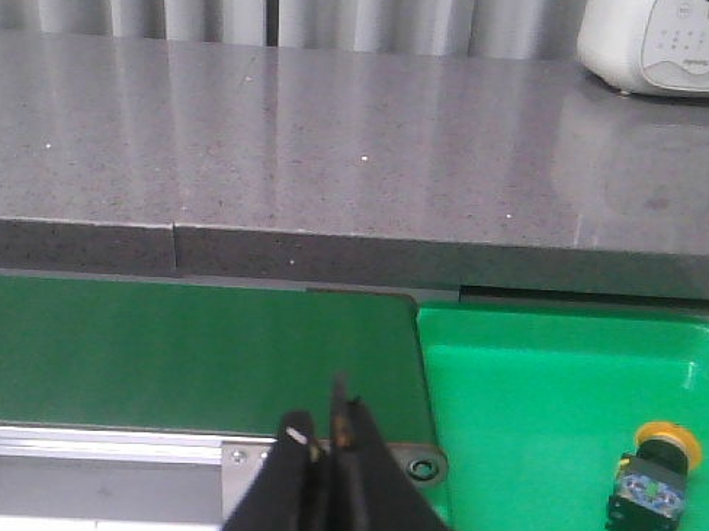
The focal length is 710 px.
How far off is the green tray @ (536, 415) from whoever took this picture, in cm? 52.0 centimeters
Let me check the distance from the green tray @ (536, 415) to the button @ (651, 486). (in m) 0.108 meters
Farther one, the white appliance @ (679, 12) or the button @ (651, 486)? the white appliance
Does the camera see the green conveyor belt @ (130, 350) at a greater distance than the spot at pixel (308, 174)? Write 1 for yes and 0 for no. 0
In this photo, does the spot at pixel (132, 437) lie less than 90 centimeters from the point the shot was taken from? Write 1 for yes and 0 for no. 1
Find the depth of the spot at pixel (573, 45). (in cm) 111.6 centimeters
